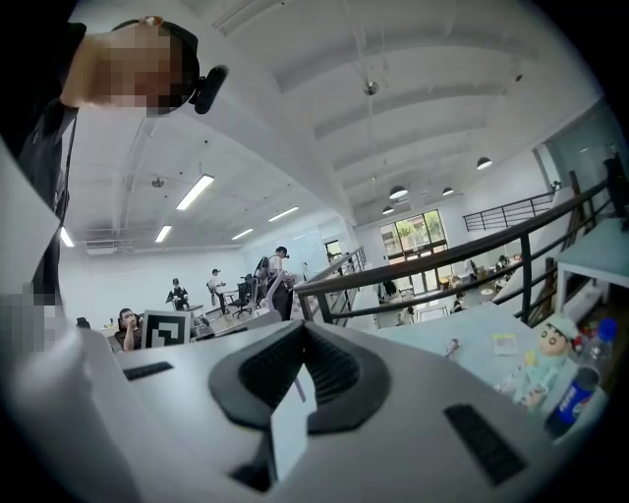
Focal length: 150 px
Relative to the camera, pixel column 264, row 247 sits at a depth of 576.3 centimeters.
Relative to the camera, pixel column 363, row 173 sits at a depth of 443.3 centimeters.
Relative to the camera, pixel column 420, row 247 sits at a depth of 569.3 centimeters.
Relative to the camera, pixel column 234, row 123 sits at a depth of 73.1 centimeters.
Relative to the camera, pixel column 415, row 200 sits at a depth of 536.5 centimeters.
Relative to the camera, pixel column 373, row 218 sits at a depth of 625.5 centimeters.
